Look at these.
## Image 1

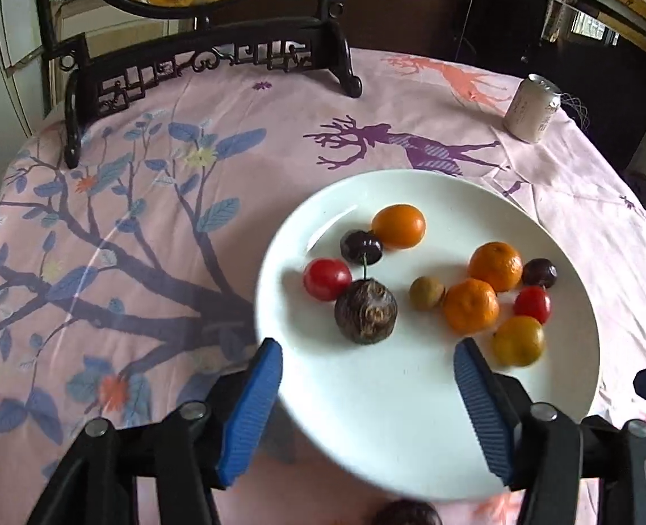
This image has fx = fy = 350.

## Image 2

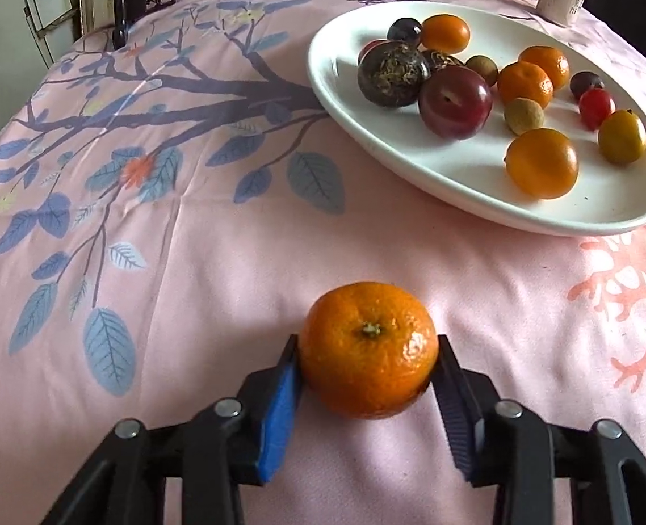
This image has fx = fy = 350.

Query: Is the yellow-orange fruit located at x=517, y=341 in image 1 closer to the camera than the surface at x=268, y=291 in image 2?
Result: No
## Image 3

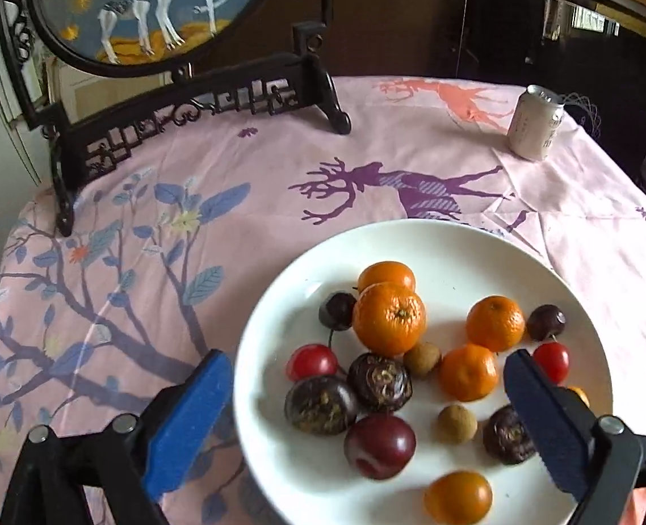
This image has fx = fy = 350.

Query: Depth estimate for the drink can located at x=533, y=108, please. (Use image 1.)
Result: Around 369mm
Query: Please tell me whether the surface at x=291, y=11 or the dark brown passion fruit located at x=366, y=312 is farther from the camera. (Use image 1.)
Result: The surface at x=291, y=11
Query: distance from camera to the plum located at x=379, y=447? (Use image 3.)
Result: Around 160mm
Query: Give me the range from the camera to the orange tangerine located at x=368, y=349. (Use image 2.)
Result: Around 95mm
